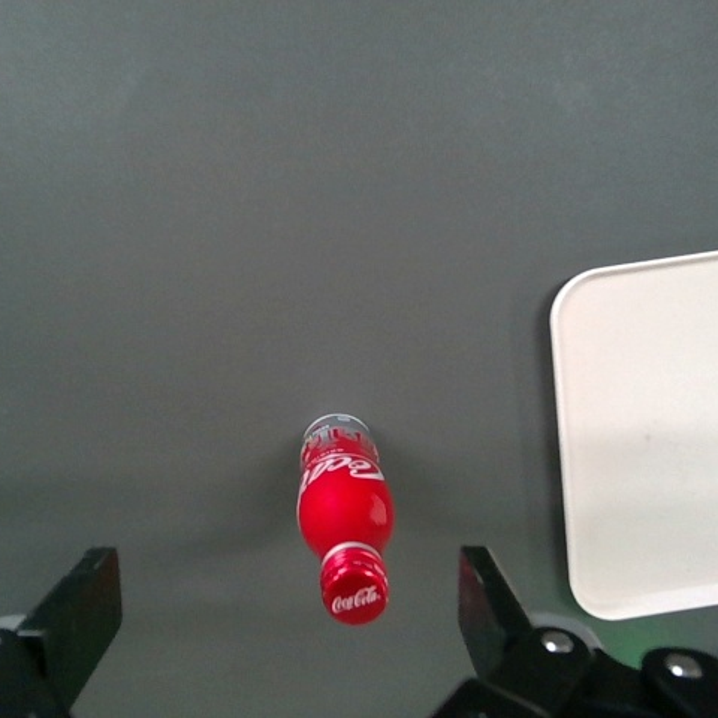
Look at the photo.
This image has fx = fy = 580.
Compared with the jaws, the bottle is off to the right.
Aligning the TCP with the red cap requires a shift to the right.
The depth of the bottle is 26.6 centimeters.
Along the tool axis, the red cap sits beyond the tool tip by 6.4 centimeters.
